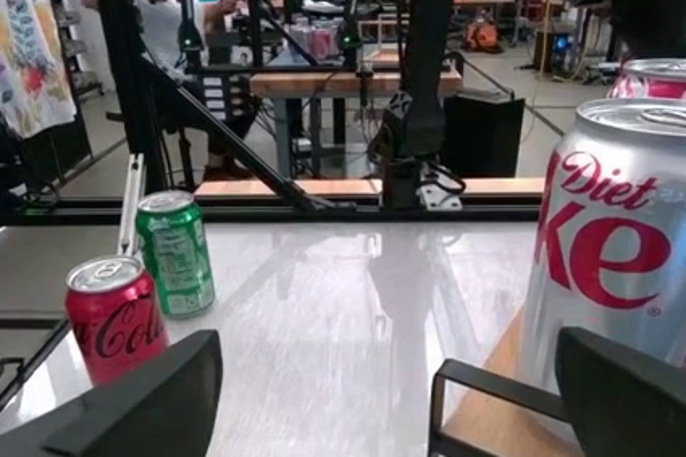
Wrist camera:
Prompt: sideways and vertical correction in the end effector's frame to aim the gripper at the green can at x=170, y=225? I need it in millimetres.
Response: 185mm left and 78mm down

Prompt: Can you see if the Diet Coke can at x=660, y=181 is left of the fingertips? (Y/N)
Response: N

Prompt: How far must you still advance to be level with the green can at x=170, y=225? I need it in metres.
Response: roughly 0.401m

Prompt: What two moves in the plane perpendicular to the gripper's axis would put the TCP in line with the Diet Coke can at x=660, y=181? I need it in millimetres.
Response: 78mm right and 29mm up

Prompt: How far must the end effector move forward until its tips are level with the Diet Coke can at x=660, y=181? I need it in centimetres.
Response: roughly 5.1cm

